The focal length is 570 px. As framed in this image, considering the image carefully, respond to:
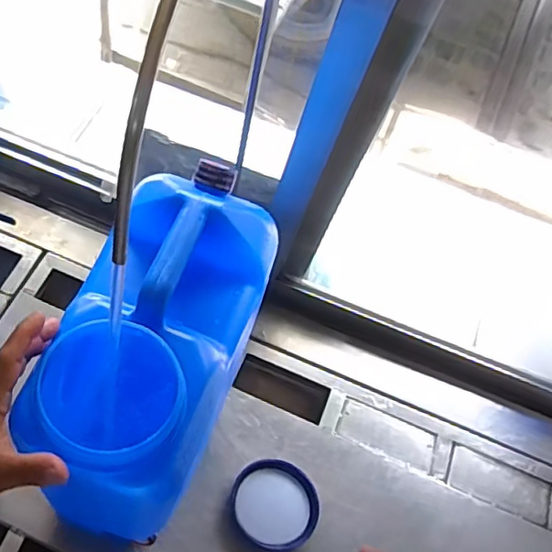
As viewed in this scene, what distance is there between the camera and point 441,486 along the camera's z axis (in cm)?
85.7

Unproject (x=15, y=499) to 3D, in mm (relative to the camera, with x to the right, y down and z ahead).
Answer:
(-352, 302, 689)

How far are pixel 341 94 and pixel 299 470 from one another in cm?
48.1

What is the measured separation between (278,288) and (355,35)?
43.3 cm

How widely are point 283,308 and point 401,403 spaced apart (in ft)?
0.768

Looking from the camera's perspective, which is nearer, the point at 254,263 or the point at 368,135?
the point at 254,263

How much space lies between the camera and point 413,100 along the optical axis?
1.825m

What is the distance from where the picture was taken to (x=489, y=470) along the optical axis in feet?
2.900

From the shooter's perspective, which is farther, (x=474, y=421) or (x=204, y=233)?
(x=474, y=421)

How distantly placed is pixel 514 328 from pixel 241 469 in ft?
1.717

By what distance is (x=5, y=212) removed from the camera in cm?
92.6

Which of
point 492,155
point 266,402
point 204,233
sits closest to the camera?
point 204,233

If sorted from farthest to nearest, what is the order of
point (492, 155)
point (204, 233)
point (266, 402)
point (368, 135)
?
point (492, 155) > point (266, 402) > point (368, 135) > point (204, 233)

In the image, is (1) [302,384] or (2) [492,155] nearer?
(1) [302,384]

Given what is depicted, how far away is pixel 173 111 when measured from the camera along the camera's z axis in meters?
1.154

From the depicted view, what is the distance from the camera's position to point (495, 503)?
0.860 metres

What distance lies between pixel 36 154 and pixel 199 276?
51.5cm

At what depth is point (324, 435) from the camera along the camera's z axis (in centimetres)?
85.6

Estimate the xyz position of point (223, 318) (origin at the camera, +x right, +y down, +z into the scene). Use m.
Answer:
(-0.054, 0.042, 0.541)

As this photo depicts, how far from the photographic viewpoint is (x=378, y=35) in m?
0.595

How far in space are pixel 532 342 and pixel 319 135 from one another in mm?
556

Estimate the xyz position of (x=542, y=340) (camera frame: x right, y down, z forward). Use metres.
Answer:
(0.418, 0.115, 1.030)

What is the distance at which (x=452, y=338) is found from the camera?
39.43 inches
